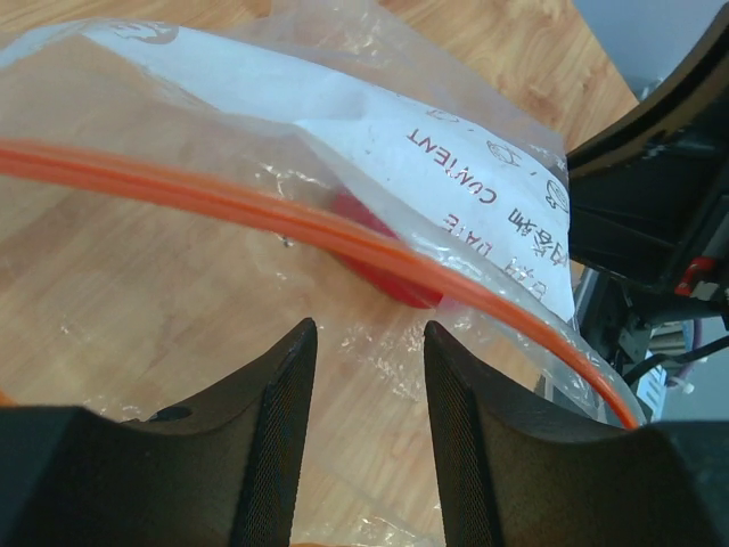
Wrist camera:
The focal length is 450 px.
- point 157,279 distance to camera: 7.7in
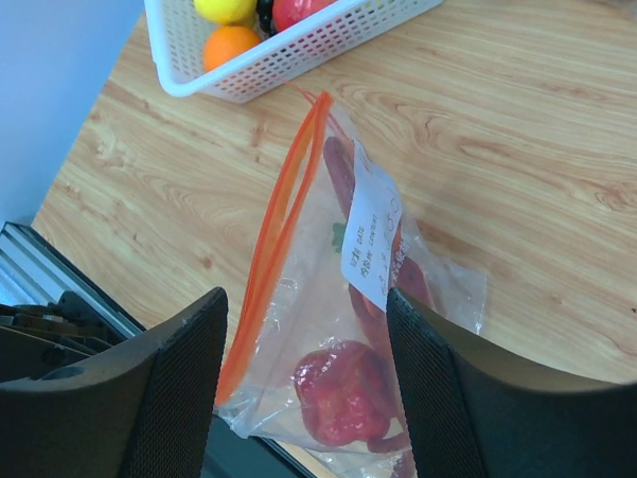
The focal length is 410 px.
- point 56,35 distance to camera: 24.1in
